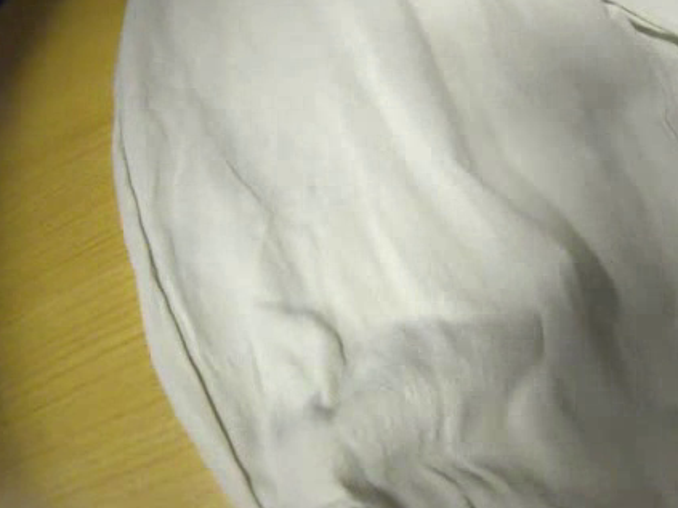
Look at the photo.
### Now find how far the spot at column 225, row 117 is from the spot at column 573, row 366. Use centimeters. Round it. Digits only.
14

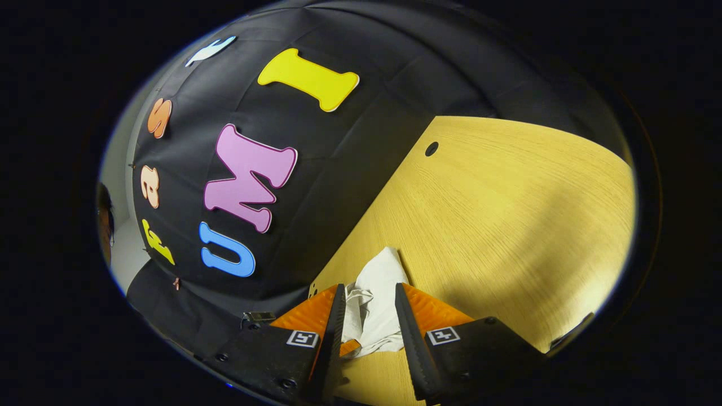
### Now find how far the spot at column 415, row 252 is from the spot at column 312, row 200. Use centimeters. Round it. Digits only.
40

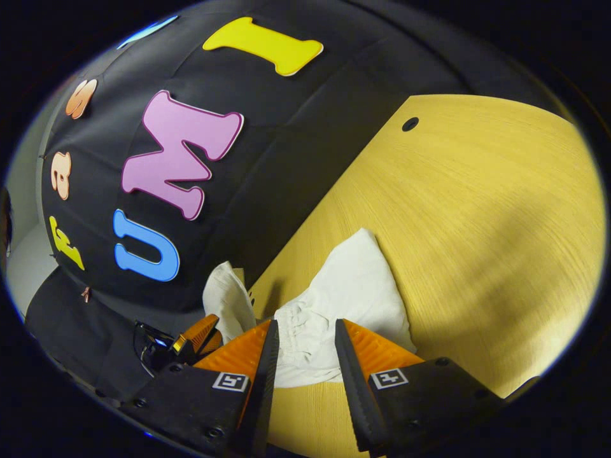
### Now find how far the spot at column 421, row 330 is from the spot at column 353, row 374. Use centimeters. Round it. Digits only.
14

